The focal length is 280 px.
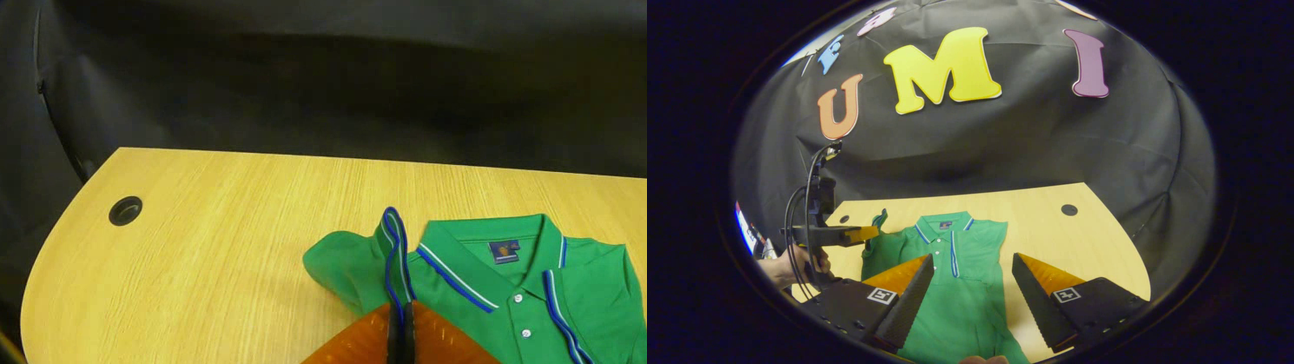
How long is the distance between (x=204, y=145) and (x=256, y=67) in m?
0.16

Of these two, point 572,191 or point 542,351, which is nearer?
point 542,351

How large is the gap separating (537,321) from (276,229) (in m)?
0.27

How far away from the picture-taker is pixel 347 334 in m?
0.10

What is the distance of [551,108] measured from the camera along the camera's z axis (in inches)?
9.24

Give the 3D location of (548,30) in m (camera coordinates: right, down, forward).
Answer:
(0.211, -0.181, 0.171)

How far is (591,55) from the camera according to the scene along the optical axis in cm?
16.6

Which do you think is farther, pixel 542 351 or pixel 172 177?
pixel 172 177

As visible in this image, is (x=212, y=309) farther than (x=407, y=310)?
Yes

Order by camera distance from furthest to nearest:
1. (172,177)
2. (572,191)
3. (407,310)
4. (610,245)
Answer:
(172,177) → (572,191) → (610,245) → (407,310)

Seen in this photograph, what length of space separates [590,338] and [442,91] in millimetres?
322

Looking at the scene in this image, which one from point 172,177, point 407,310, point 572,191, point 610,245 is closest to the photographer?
point 407,310

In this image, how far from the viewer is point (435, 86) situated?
10.19 inches

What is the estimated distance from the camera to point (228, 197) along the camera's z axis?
1.061 ft

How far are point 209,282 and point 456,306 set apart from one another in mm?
230

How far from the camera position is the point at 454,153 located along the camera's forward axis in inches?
12.48

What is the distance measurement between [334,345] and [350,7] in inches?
11.34

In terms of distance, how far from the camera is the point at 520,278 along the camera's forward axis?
0.19 meters

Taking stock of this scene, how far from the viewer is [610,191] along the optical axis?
0.24 m

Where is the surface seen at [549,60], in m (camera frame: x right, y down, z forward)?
(0.228, -0.152, 0.194)

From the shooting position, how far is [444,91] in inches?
10.20

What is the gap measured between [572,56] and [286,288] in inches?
15.70

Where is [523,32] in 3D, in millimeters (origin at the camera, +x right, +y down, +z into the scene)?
(185, -174, 184)
